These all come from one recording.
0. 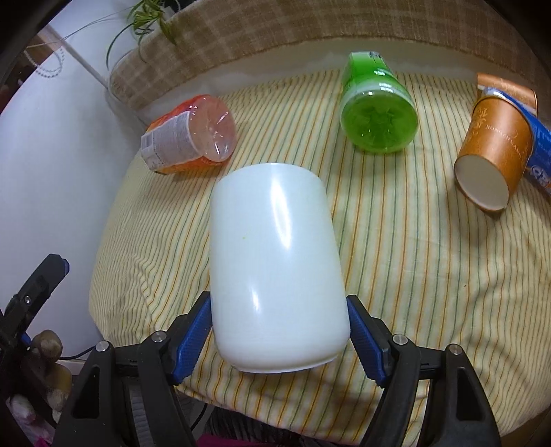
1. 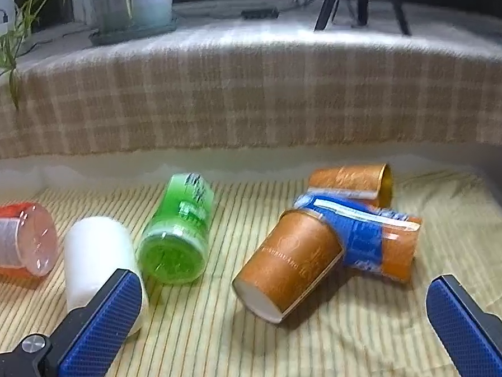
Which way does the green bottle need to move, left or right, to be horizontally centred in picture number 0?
left

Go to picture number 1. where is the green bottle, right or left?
left

